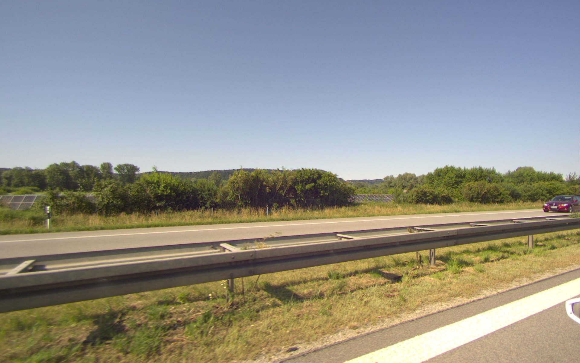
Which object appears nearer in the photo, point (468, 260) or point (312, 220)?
point (468, 260)

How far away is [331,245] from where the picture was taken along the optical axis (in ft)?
13.3

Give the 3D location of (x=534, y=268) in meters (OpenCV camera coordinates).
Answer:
(4.41, 1.48, 5.40)

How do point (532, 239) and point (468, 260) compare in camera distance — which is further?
point (532, 239)

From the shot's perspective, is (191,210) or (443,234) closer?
(443,234)

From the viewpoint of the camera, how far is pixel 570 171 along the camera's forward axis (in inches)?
2601

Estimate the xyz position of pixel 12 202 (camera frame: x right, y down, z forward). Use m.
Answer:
(-18.55, 1.18, 19.74)

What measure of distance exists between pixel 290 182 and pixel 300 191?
1.32 meters

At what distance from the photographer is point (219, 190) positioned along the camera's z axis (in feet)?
87.1

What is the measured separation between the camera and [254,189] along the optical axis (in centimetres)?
2733

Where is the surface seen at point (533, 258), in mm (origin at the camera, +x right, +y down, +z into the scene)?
(4901, 1451, 6029)

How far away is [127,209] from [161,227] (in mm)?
13032

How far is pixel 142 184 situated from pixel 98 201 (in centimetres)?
311

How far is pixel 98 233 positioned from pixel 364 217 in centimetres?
1244

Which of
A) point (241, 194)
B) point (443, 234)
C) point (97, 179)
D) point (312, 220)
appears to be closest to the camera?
point (443, 234)

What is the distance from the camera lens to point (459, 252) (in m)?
6.53

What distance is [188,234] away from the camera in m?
9.90

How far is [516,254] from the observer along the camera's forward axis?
6.31 metres

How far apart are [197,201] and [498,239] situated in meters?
23.0

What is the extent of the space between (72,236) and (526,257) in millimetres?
12471

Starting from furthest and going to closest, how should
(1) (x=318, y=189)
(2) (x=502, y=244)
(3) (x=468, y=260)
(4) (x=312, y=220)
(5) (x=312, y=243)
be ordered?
(1) (x=318, y=189), (4) (x=312, y=220), (2) (x=502, y=244), (3) (x=468, y=260), (5) (x=312, y=243)

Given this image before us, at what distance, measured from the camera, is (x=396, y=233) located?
461 centimetres

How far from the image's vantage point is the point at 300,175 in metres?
29.2
